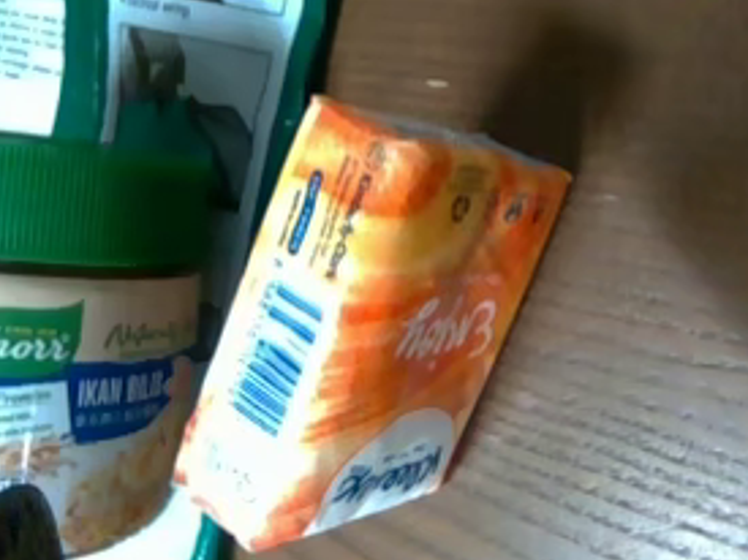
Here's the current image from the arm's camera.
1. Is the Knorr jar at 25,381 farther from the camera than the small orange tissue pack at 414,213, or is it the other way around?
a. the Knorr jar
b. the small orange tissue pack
a. the Knorr jar
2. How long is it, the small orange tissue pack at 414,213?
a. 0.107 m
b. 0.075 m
b. 0.075 m
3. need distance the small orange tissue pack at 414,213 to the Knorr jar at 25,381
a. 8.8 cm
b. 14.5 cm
a. 8.8 cm
